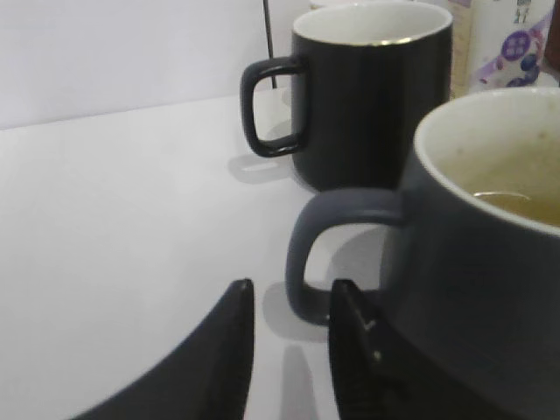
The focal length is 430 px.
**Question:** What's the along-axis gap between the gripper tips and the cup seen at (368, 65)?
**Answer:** 0.106 m ahead.

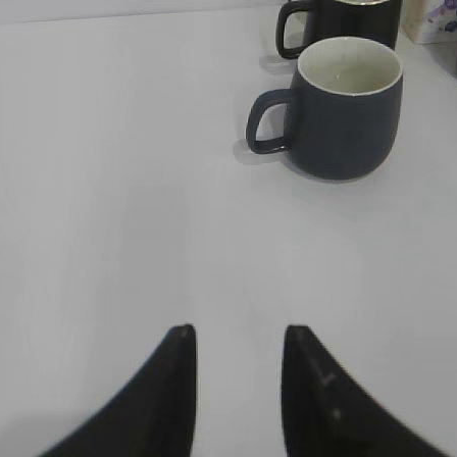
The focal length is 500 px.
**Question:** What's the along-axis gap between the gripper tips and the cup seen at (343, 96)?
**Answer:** 0.265 m ahead.

